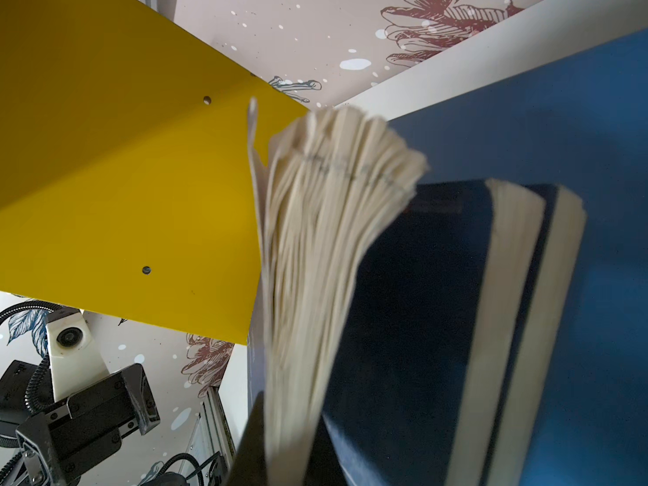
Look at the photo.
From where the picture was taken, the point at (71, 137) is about 172 millimeters away.
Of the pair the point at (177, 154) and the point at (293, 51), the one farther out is the point at (293, 51).
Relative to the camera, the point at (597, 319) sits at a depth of 111 millimeters.
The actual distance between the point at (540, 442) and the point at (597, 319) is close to 43 millimeters.
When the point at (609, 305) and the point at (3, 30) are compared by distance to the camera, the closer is the point at (609, 305).
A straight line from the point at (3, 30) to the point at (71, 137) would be 64 millimeters long.
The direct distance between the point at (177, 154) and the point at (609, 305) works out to 236 millimeters.
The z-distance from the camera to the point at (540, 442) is 112 millimeters.
